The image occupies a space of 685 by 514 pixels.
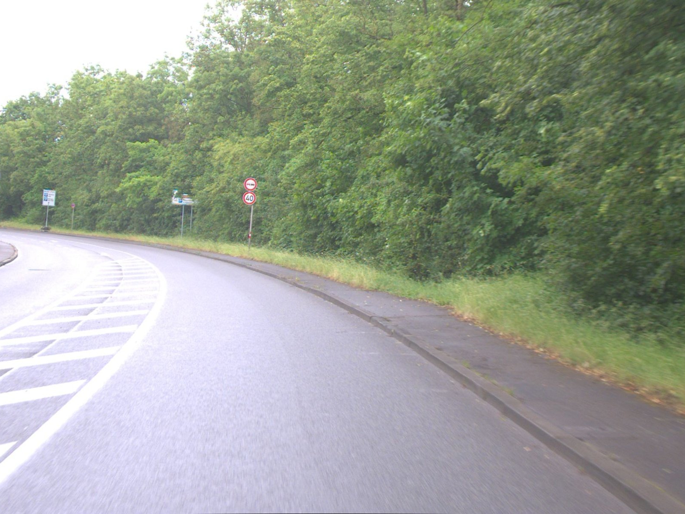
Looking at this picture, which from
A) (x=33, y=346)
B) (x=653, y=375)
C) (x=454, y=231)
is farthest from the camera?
(x=454, y=231)

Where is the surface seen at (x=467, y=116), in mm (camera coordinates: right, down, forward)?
(2584, -2885, 30312)

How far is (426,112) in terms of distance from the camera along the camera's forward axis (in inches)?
1178

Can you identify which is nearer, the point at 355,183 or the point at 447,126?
the point at 447,126

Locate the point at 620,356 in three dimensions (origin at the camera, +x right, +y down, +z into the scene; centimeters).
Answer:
(289, 102, 1527)

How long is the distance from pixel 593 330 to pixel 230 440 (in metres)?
8.21

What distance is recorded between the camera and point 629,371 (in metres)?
14.4

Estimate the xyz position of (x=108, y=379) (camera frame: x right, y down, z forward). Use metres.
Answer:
(-2.39, 1.24, 14.94)

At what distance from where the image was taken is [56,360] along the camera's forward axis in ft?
55.9

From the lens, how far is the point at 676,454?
9.84 meters

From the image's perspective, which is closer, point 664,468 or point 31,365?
point 664,468

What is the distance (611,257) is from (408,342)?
3.58 meters

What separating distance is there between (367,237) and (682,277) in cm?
2550

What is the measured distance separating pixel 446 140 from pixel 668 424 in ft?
61.0

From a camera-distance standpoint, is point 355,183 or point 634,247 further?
point 355,183

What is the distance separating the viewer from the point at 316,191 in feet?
189

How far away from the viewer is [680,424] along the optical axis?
11.3 meters

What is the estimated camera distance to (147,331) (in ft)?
71.6

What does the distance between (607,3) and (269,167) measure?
60904mm

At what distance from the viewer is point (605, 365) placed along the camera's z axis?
15.2 m

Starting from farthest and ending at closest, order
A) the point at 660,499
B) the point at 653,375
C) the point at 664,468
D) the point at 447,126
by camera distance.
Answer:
the point at 447,126 > the point at 653,375 > the point at 664,468 > the point at 660,499

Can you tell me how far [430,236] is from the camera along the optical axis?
36590 mm

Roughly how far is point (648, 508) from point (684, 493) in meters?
0.30
